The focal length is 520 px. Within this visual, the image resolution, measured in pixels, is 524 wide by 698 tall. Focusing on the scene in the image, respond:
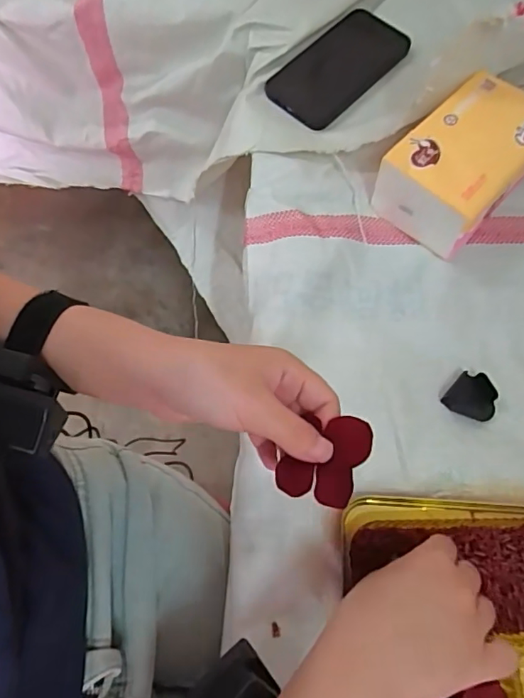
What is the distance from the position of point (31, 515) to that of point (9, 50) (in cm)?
57.3

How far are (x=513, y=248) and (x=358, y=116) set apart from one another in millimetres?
202

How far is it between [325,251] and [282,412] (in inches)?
8.76

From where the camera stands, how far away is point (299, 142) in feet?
1.652

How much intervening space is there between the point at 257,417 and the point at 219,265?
51.8 cm

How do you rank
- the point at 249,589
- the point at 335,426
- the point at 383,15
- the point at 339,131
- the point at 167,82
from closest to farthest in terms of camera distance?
the point at 335,426 → the point at 249,589 → the point at 339,131 → the point at 383,15 → the point at 167,82

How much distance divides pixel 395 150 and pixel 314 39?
21.7cm

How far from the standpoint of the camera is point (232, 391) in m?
0.265

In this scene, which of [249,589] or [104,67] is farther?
[104,67]

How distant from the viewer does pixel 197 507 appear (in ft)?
1.456

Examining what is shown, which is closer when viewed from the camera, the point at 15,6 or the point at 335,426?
the point at 335,426

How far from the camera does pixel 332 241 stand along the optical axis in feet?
1.503

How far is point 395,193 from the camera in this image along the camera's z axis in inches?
17.75

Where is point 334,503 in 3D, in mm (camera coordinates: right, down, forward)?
(37, 79, 269)

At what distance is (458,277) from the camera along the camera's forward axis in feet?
1.514

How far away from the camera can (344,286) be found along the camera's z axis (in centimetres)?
44.7

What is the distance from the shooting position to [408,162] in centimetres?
42.9

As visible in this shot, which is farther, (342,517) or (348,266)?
(348,266)

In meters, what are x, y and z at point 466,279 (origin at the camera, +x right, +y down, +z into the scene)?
(0.184, -0.063, 0.461)

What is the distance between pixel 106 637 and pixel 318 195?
390mm

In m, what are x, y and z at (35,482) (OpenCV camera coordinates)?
(-0.153, 0.090, 0.352)

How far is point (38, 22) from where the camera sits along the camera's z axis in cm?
57.6

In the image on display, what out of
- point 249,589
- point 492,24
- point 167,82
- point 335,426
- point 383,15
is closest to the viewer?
point 335,426
